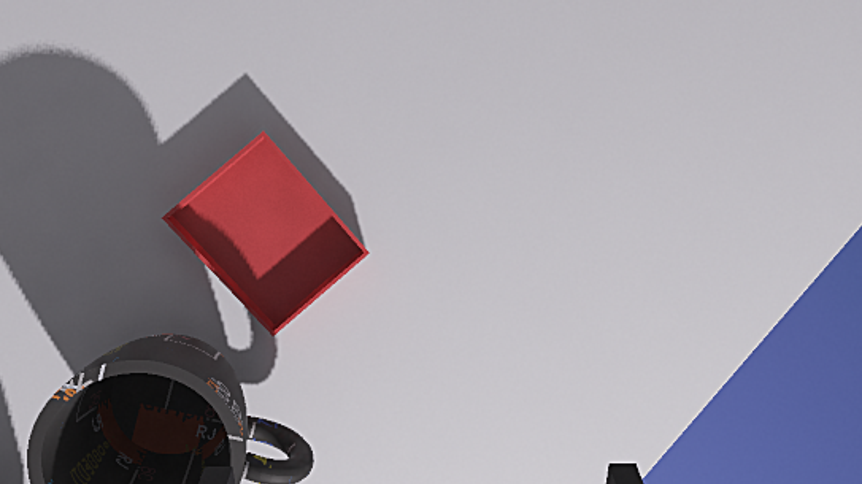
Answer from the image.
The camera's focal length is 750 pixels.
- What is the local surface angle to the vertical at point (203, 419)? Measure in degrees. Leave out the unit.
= 90
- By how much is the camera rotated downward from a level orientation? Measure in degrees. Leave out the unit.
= 79
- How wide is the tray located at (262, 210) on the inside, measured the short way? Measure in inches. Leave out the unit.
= 2.0
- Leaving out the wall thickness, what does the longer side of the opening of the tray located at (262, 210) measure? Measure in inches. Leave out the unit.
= 2.5
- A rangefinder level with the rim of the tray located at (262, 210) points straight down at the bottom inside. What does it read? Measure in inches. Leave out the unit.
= 0.6
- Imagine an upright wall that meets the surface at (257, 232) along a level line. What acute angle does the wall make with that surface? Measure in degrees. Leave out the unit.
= 90
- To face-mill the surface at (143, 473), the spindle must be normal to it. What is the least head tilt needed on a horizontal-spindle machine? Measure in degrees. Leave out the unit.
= 8
